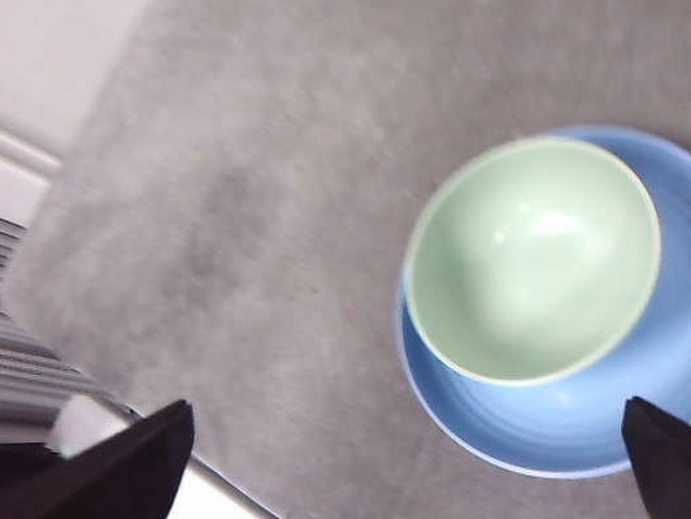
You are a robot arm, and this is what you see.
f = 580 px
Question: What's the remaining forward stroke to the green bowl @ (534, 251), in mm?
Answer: 241 millimetres in the pointing direction.

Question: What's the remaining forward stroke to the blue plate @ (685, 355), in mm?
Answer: 164 millimetres in the pointing direction.

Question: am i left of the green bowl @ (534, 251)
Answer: yes

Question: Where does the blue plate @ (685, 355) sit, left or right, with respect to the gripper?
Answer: The answer is right.

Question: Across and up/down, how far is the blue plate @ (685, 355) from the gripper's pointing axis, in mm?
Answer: It's 143 millimetres to the right and 76 millimetres down.

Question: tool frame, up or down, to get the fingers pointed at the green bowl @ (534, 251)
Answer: In the gripper's own frame, the vertical direction toward the green bowl @ (534, 251) is down.

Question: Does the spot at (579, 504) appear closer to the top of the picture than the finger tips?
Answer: No.

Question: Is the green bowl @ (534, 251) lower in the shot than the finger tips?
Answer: No.

